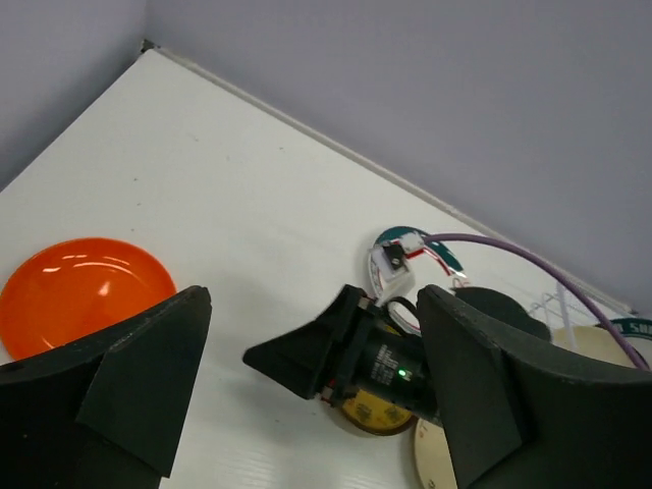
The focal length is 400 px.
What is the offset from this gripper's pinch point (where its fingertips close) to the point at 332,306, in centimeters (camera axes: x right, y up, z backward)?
(0.9, -3.1, -18.8)

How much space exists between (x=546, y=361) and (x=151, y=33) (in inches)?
29.88

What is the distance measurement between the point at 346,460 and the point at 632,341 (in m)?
0.477

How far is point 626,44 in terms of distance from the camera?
1.746 feet

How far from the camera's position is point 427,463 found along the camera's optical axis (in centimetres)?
47.2

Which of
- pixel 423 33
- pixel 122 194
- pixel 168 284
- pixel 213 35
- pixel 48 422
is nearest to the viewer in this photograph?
pixel 48 422

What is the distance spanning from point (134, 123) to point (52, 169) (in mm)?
127

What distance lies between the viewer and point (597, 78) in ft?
1.874

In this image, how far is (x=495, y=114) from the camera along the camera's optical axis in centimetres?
64.2

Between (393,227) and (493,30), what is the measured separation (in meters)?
0.311

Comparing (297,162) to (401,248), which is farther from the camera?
(297,162)

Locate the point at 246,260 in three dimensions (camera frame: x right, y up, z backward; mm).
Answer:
(-104, -12, -499)

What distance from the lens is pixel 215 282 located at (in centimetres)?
46.5

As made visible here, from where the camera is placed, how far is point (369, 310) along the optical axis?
1.081ft

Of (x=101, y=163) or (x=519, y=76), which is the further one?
(x=519, y=76)

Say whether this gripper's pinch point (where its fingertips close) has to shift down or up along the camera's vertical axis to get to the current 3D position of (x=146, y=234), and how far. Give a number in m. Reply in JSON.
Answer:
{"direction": "up", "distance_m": 0.034}

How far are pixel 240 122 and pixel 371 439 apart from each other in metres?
0.490

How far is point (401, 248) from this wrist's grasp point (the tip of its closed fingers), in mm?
225

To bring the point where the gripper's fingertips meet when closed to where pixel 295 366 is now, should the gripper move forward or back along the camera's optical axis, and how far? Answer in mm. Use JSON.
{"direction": "forward", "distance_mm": 187}

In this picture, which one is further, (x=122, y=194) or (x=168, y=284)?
(x=122, y=194)

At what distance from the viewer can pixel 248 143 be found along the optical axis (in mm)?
609

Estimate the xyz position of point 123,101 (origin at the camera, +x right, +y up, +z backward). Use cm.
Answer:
(-28.0, 20.4, -53.9)

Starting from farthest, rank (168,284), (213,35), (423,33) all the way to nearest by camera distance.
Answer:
(213,35), (423,33), (168,284)

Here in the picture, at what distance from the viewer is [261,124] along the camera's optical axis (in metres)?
0.646

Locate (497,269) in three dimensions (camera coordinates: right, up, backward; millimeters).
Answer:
(319, -36, -750)

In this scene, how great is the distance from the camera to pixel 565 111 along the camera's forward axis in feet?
2.021

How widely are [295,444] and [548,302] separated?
58.1cm
